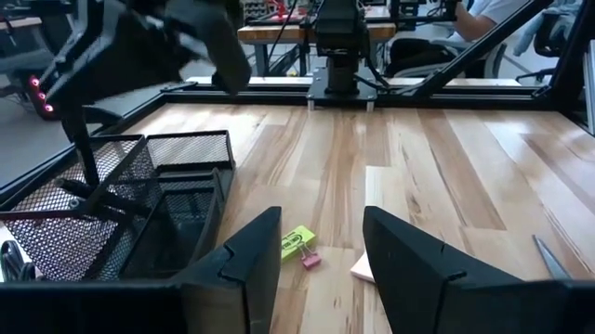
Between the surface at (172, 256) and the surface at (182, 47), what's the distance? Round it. Straight-line distance, the surface at (172, 256) to the surface at (182, 47): 18 centimeters.
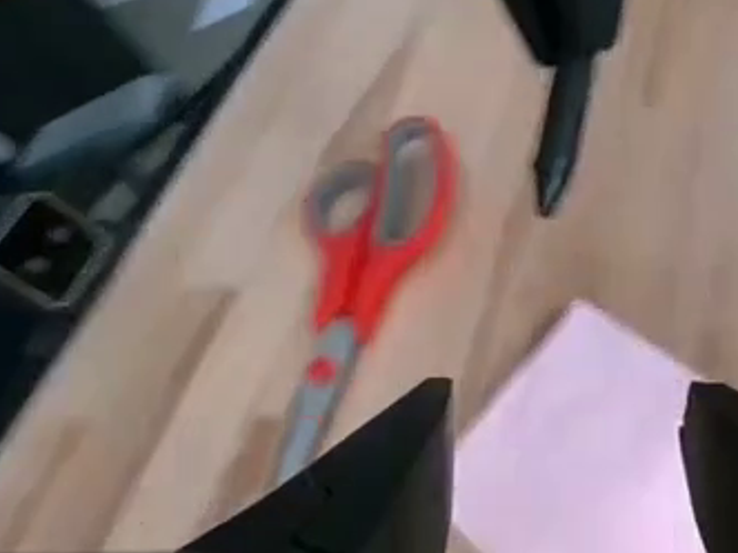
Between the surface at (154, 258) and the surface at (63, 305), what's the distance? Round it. Straight-line distance, the surface at (154, 258) to the surface at (63, 305): 5 centimeters.
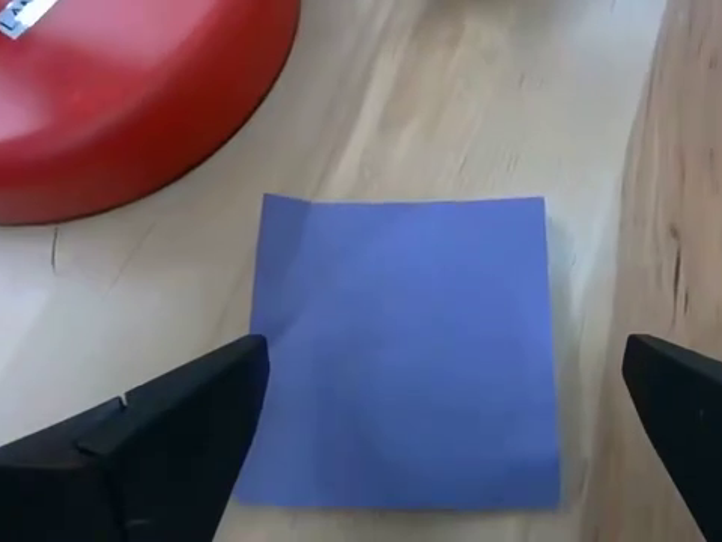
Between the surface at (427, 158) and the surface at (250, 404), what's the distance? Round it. Straight-line distance, the surface at (427, 158) to the surface at (250, 404): 8 centimeters.
